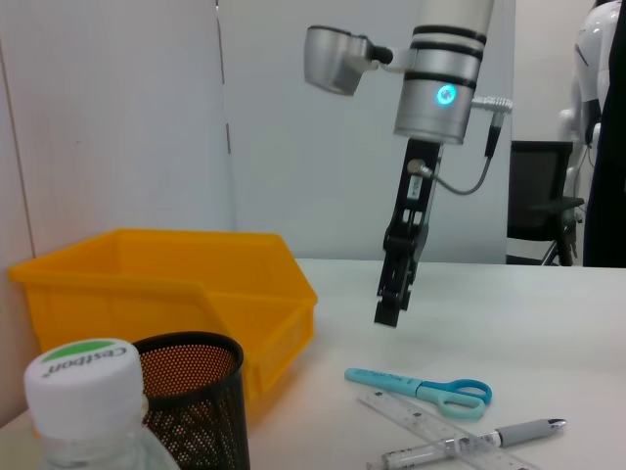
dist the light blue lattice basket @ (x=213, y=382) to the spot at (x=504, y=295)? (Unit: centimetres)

Not in view

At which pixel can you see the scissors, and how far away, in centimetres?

(x=421, y=387), 49 cm

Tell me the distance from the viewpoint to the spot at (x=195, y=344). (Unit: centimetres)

38

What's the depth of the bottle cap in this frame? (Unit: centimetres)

17

